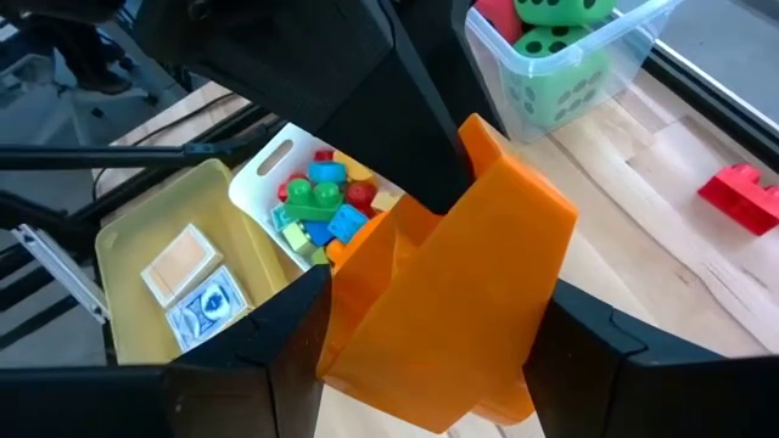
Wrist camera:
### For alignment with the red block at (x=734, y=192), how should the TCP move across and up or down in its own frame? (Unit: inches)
12.1in to the right, 2.0in down.

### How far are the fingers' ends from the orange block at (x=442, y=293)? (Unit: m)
0.028m.

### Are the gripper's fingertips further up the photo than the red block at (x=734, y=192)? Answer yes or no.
No.

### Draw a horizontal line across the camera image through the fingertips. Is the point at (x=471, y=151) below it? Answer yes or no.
No.

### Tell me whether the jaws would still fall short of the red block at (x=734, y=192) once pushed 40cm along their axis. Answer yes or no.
No.

